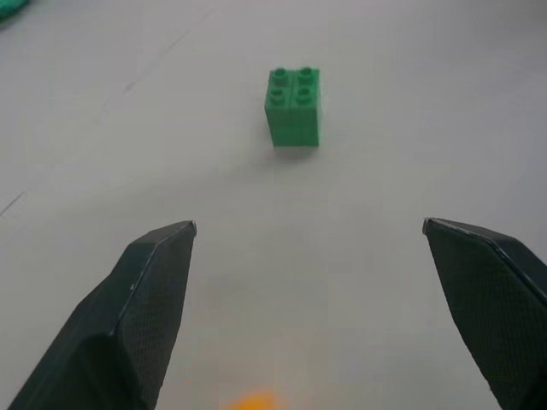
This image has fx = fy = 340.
Query: Tell me the distance from the viewpoint to pixel <515, 266>.
Result: 6.5 centimetres.
Query: Not the pixel distance, the real one: how far is pixel <443, 251> from pixel <511, 396>?
Result: 3.6 centimetres.
Query: How far off is pixel <458, 252> from pixel <175, 51>?
Result: 33.9 centimetres.
Query: Depth reading at pixel <511, 396>?
Result: 6.5 centimetres.
Query: By what amount is pixel <290, 73> deeper than pixel <443, 251>?
Result: 12.9 centimetres.
Query: How far are pixel <290, 73> and pixel <515, 266> from each other?
Result: 18.7 centimetres.
Query: In this picture, how far from the camera is pixel <138, 266>?
Result: 6.6 centimetres.
